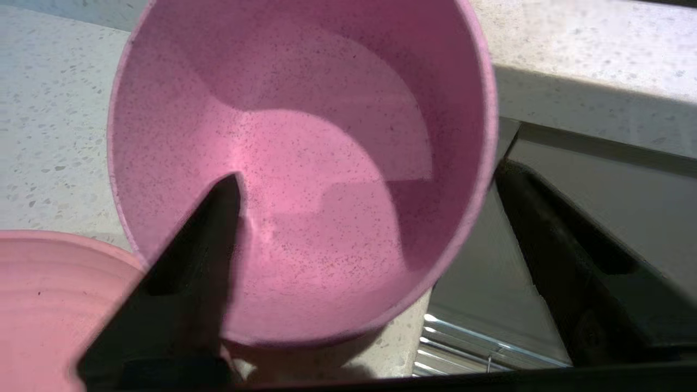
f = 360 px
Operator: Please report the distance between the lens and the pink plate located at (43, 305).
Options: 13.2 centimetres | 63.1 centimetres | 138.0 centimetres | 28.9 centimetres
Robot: 13.2 centimetres
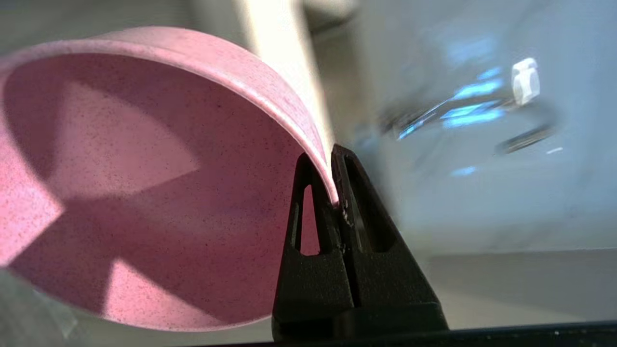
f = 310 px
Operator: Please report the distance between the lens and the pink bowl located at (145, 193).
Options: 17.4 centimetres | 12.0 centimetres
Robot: 17.4 centimetres
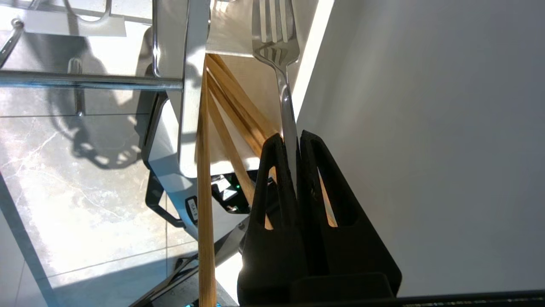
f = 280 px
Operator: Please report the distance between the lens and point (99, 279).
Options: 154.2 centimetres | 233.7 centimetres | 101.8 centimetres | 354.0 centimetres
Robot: 101.8 centimetres
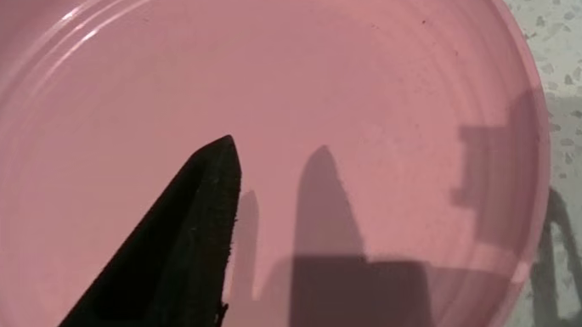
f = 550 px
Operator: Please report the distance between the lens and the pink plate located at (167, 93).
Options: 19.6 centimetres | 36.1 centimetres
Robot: 19.6 centimetres
